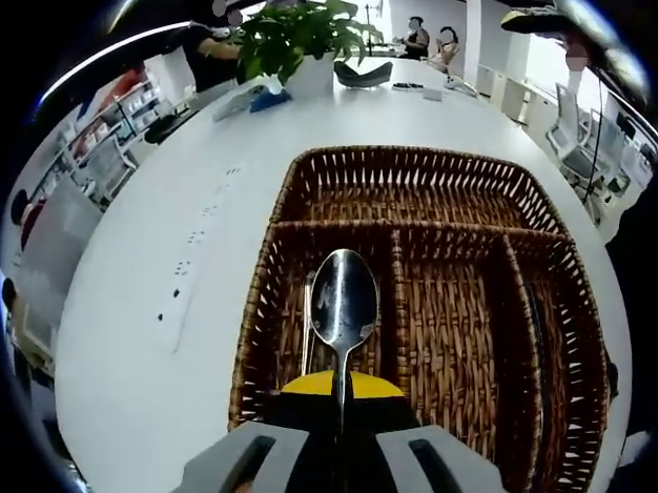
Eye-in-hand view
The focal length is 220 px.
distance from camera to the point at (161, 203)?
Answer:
315 mm
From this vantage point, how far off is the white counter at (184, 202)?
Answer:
292 mm
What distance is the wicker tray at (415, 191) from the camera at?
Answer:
209 mm
